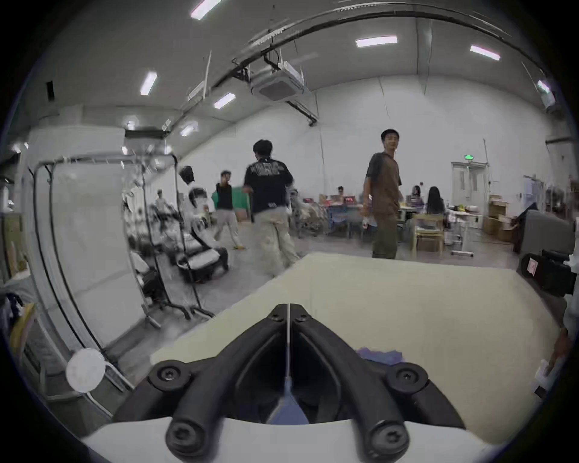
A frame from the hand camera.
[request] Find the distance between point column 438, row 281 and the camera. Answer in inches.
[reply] About 31.7 in from the camera.
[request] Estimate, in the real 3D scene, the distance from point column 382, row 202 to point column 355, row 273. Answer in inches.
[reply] The distance is about 32.2 in.
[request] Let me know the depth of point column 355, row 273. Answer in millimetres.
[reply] Looks like 1107 mm.
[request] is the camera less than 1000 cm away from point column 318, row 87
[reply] yes
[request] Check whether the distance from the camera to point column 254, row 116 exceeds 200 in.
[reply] yes
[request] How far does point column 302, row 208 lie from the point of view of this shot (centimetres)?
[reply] It's about 399.7 cm away.
